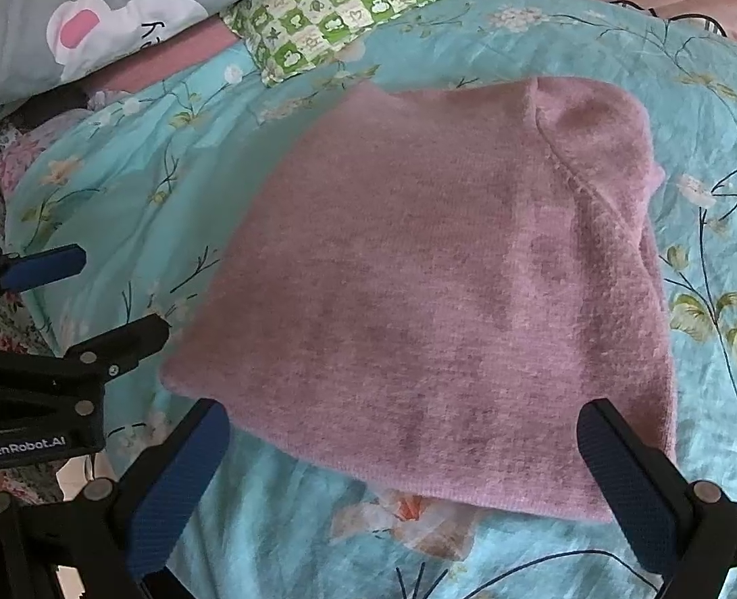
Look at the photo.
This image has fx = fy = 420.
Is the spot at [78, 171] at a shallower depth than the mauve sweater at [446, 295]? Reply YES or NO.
NO
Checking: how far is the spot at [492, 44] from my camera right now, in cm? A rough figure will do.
Estimated at 38 cm.
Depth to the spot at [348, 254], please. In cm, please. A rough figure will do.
Looks like 17 cm.
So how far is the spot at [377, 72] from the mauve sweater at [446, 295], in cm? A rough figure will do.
Close to 36 cm.
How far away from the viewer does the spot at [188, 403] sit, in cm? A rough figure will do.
About 21 cm from the camera.
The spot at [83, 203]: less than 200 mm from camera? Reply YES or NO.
NO
